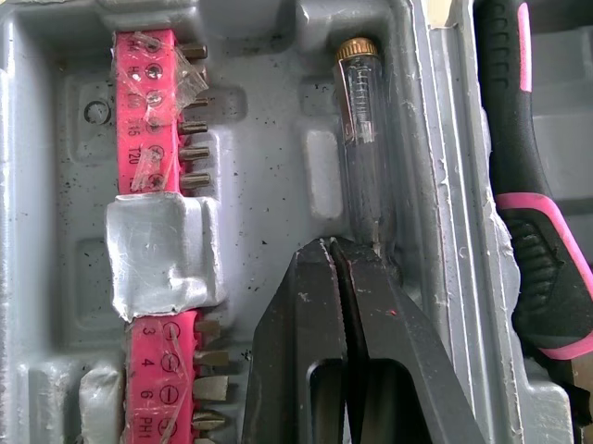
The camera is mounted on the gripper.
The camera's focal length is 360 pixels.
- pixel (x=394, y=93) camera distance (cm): 9.7
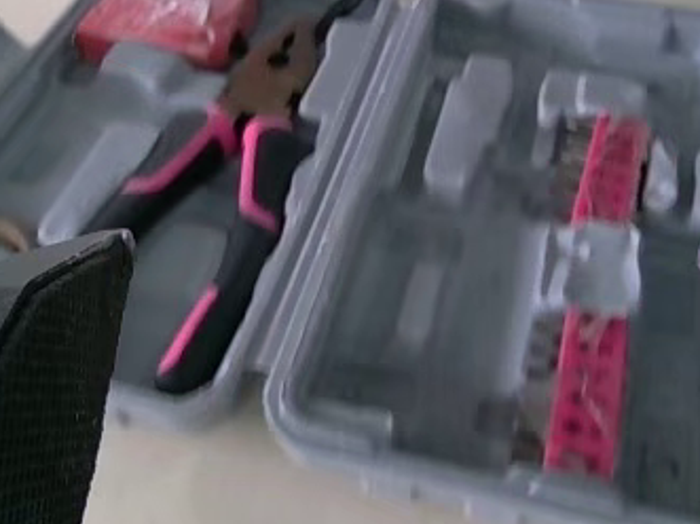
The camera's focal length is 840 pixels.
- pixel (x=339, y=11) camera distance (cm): 31.3
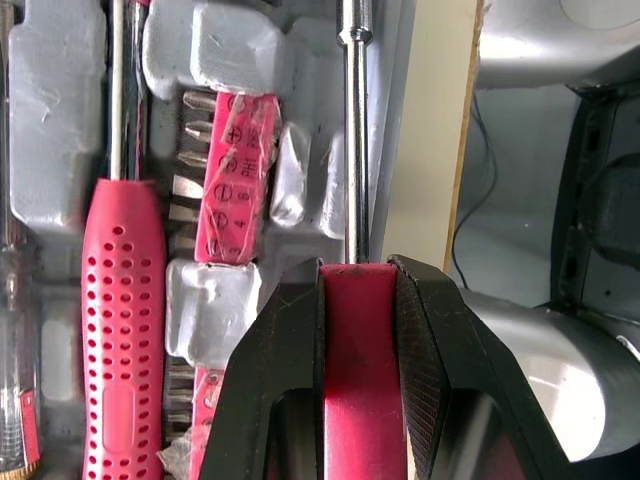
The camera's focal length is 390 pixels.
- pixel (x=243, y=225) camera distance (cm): 11.2
